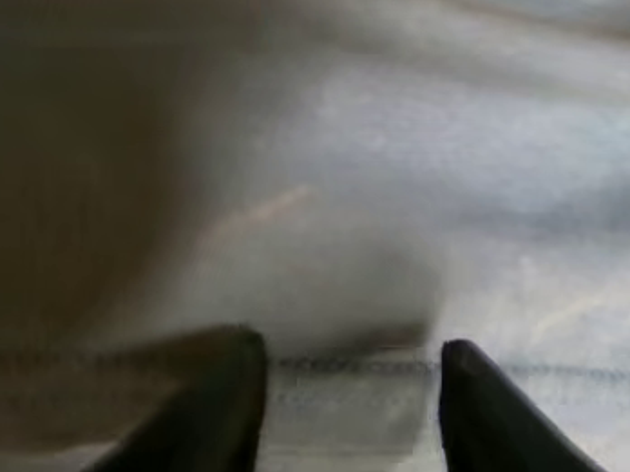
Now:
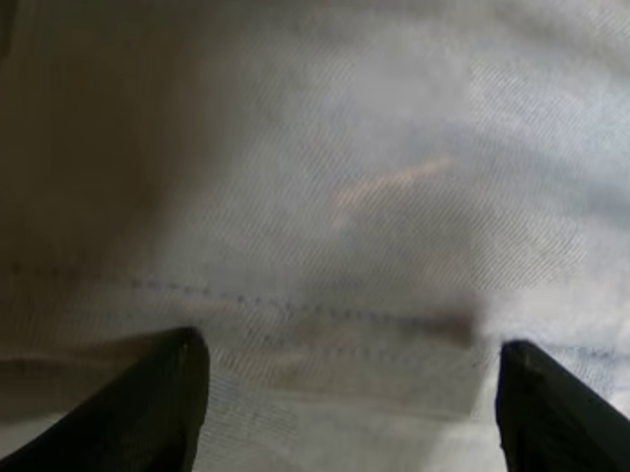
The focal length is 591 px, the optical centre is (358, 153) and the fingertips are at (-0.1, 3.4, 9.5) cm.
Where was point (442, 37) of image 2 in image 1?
[279, 66]
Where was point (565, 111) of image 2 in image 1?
[428, 122]
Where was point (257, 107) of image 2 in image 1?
[96, 155]
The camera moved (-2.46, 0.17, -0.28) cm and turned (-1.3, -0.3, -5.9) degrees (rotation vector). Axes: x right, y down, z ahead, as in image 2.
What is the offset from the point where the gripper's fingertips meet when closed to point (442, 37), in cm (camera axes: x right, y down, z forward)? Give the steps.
Same point in image 1: (279, 66)
Lens distortion: small
With the camera's turn undone = (279, 66) rotated by (1.3, 0.3, 5.9) degrees = (292, 45)
Parallax in x = 292 − 442 = -150 px
Pixels from centre = 292 − 358 = -66 px
Depth = (focal length × move right − pixels from centre × move ahead) / parallax = (591 × (-2.46) − (-66) × (-0.28)) / (-150) = (-1453.86 − 18.48) / (-150) = -1472.34 / (-150) = 9.8 cm
Right of the camera = (x − centre x) × depth / focal length = (442 − 358) × 9.8 / 591 = 1.4 cm
Down from the camera = (y − centre y) × depth / focal length = (37 − 153) × 9.8 / 591 = -1.9 cm
Offset = (right, down, depth) − fingertips = (1.4, -1.9, 9.8) − (-0.1, 3.4, 9.5) = (1.5, -5.3, 0.3) cm
Between the fingers? no
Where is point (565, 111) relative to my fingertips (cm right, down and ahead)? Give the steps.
Same point in image 1: (428, 122)
Lens distortion: small
With the camera's turn undone = (428, 122) rotated by (1.3, 0.3, 5.9) degrees = (435, 116)
Parallax in x = 435 − 565 = -130 px
Pixels from centre = 435 − 358 = 77 px
Depth = (focal length × move right − pixels from centre × move ahead) / parallax = (591 × (-2.46) − 77 × (-0.28)) / (-130) = (-1453.86 − (-21.56)) / (-130) = -1432.3 / (-130) = 11.0 cm
Right of the camera = (x − centre x) × depth / focal length = (565 − 358) × 11.0 / 591 = 3.9 cm
Down from the camera = (y − centre y) × depth / focal length = (111 − 153) × 11.0 / 591 = -0.8 cm
Offset = (right, down, depth) − fingertips = (3.9, -0.8, 11.0) − (-0.1, 3.4, 9.5) = (4.0, -4.2, 1.5) cm
Between the fingers? no
